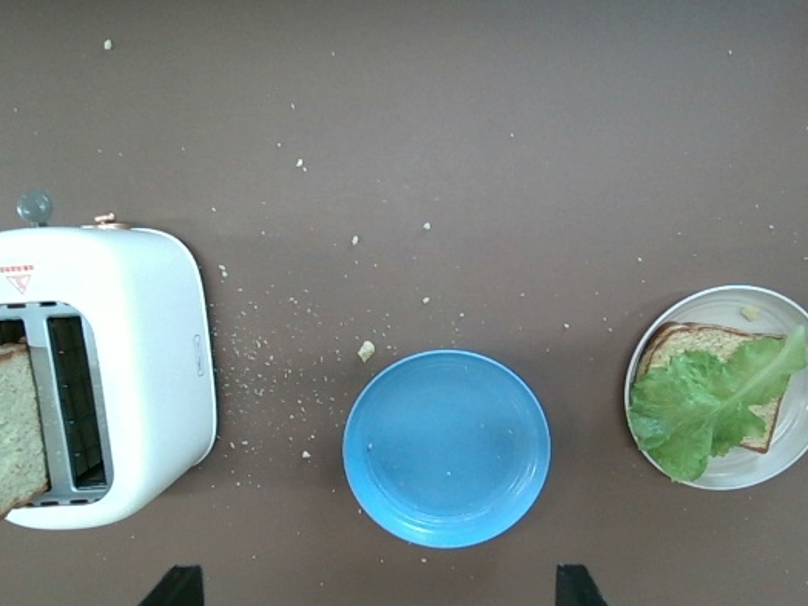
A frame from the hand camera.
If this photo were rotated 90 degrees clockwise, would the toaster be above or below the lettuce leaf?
above

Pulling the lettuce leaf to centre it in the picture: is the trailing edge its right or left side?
right

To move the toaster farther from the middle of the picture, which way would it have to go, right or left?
left

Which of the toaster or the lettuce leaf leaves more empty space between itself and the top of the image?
the lettuce leaf

